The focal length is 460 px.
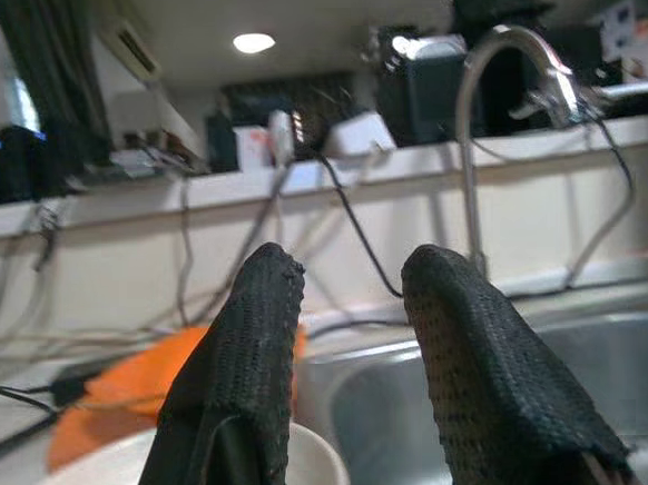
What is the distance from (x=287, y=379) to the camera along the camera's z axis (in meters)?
0.070

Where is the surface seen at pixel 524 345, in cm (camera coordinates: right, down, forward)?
(2.9, 1.5, 6.5)

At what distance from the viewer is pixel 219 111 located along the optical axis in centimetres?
62.3

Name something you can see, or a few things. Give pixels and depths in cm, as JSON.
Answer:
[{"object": "white bowl", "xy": [326, 477], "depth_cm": 19.8}]

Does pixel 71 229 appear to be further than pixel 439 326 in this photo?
Yes

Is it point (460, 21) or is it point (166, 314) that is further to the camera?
point (460, 21)

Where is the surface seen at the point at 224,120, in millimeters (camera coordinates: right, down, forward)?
(-139, -170, 619)

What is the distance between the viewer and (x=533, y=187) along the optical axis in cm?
62.9

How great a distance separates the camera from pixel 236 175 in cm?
55.7

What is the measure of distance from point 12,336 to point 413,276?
0.638m

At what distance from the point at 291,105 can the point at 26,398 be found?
19.49 inches

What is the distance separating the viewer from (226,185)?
55.5cm

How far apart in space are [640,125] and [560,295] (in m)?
0.260

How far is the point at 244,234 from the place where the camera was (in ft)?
1.913

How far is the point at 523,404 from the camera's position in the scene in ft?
0.190

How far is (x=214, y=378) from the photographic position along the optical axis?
0.063m

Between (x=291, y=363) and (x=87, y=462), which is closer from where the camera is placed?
(x=291, y=363)
